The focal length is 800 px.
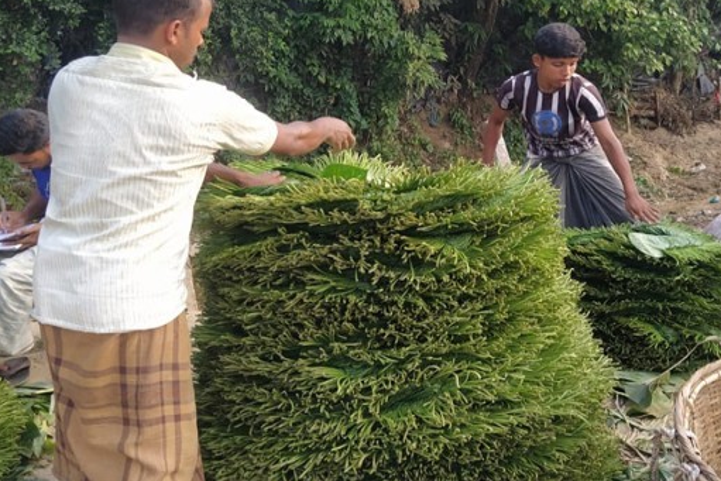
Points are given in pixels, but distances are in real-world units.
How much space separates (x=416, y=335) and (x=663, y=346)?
157 centimetres

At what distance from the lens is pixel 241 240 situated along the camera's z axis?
2102 mm

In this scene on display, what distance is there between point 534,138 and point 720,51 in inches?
259

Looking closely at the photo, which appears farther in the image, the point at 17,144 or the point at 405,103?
the point at 405,103

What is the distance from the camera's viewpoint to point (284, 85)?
7.03m

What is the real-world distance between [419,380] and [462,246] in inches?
13.7

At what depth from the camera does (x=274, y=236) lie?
2.02m

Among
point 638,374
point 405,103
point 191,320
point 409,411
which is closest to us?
point 409,411

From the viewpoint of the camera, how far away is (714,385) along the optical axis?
221cm

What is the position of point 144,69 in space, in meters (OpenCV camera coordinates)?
(-0.51, -0.41, 1.96)

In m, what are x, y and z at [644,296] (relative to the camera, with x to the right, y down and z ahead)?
(1.14, 0.23, 3.12)

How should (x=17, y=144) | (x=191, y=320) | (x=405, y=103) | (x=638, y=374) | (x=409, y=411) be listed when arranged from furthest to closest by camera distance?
(x=405, y=103), (x=191, y=320), (x=17, y=144), (x=638, y=374), (x=409, y=411)

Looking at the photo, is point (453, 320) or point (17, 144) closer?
point (453, 320)

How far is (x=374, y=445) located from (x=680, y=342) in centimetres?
171

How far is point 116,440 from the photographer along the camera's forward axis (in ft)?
6.82

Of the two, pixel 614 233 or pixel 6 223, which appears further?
pixel 6 223

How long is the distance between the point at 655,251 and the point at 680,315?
1.00ft

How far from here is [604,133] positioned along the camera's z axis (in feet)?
12.4

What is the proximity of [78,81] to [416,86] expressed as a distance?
19.0ft

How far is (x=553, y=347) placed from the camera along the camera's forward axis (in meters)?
2.16

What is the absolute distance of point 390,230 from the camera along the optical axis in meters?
1.97

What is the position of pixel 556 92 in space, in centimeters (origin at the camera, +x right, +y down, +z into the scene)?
(96, -73, 379)

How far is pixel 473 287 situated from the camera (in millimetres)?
1996
